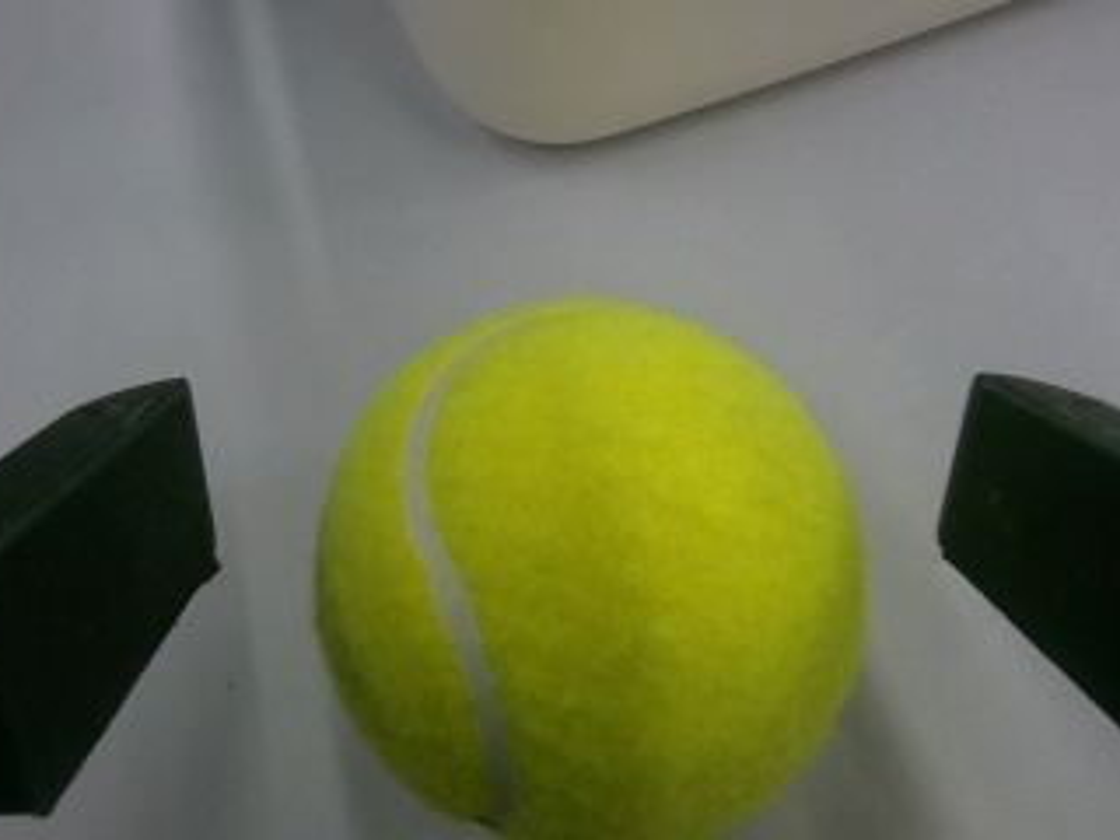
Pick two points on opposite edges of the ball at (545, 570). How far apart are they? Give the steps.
Real size: about 6.1 cm
Opposite edges: (316, 570), (862, 570)
Size in pixels = 862 - 316 = 546 px
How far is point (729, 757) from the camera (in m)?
0.07
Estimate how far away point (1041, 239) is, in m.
0.15
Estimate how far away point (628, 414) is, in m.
0.08
